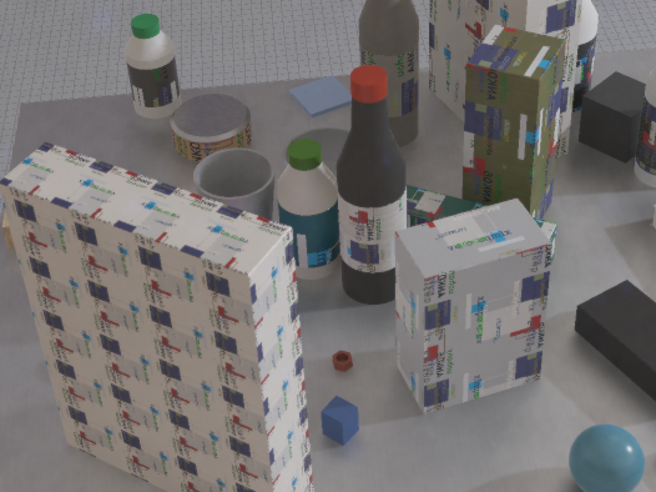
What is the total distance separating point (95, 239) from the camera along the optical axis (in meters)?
0.857

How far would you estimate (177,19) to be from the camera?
2.776 meters

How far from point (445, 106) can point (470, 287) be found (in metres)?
0.443

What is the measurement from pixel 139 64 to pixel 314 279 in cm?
33.4

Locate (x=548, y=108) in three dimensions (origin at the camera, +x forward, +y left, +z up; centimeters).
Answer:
(115.0, -19.7, 12.3)

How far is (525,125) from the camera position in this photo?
44.64 inches

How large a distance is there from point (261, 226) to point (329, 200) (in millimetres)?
323

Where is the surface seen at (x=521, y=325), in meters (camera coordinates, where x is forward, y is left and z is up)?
(1.043, -0.156, -0.064)

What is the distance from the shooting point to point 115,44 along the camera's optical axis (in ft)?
8.900

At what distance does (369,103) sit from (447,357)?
0.215 metres

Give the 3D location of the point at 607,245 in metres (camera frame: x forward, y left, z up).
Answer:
(1.218, -0.263, 0.001)

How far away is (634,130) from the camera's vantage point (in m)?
1.288

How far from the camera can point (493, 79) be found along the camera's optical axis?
3.669ft

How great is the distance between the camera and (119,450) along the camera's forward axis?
102.3cm

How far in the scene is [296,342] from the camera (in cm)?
89.2

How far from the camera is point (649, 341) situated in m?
1.081
